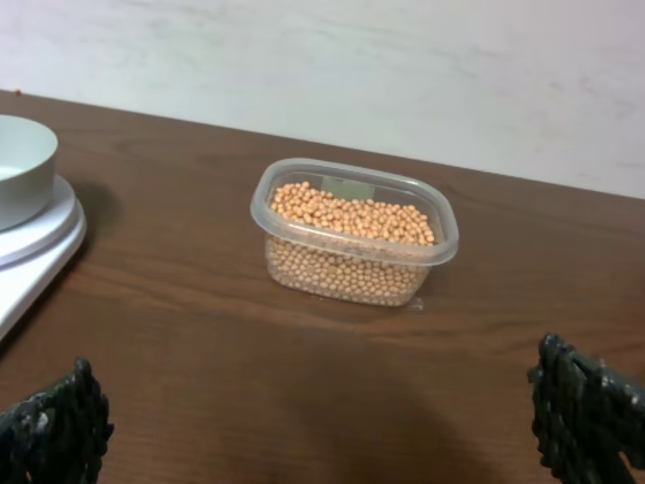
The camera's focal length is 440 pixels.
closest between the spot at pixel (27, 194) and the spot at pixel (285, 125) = spot at pixel (27, 194)
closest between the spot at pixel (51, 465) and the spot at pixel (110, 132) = spot at pixel (51, 465)
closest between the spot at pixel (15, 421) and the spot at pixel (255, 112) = spot at pixel (15, 421)
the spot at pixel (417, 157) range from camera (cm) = 62
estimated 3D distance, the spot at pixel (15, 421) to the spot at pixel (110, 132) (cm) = 54
